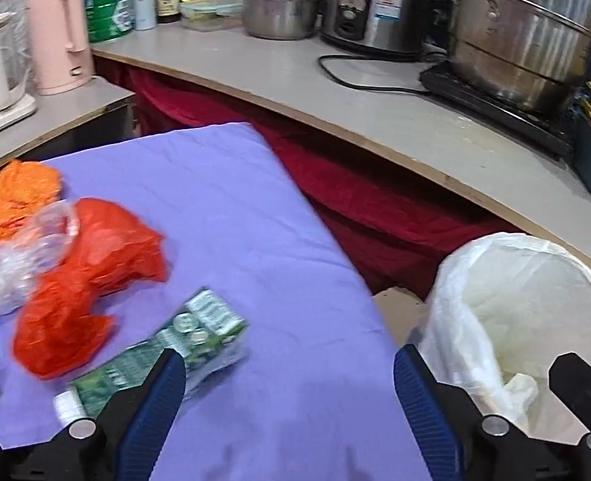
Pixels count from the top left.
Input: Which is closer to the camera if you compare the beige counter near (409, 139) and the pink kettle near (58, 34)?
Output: beige counter
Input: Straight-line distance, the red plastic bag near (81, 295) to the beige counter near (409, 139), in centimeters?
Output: 41.0
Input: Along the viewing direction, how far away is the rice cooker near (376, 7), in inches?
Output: 24.9
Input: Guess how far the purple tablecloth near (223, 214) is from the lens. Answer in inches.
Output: 14.9
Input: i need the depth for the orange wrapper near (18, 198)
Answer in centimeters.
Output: 32.5
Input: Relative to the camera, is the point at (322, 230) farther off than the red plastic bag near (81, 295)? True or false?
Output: true
